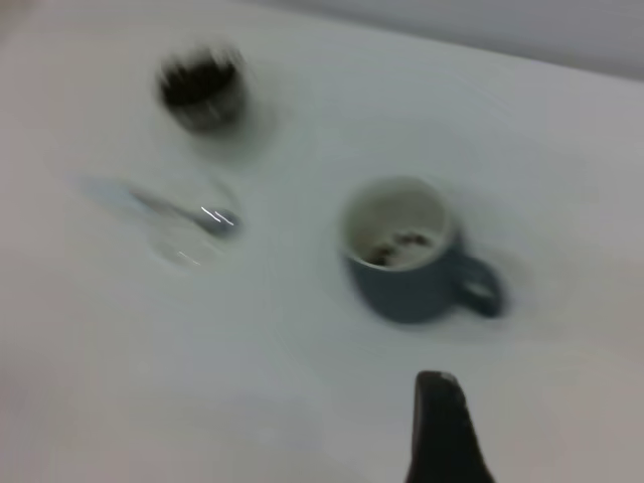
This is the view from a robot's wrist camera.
> To back away from the handle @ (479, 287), should the gripper move toward the left or right side of the image?
(a) left
(b) right
a
> If one arm comes in from the left edge of the photo and another from the right, which arm is farther from the handle, left or right?
(a) left
(b) right
a
